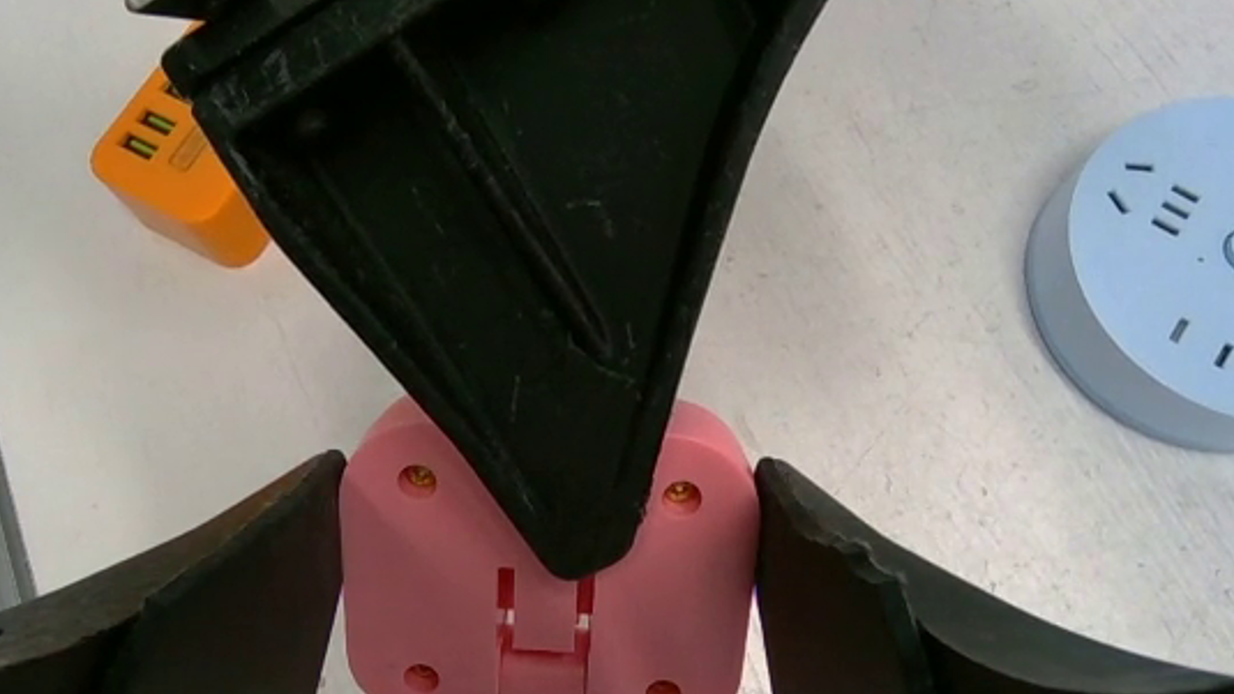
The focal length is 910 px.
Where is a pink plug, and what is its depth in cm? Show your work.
Pixel: (462, 625)
Endpoints: (344, 598), (750, 598)
Span in pixels = 750 − 344 = 406 px
Real span ≈ 6.4 cm
Depth = focal length × real span / span in pixels = 910 × 6.4 / 406 = 14.3 cm
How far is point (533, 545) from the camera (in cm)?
13.1
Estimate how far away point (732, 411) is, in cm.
27.1
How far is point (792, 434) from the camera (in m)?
0.268
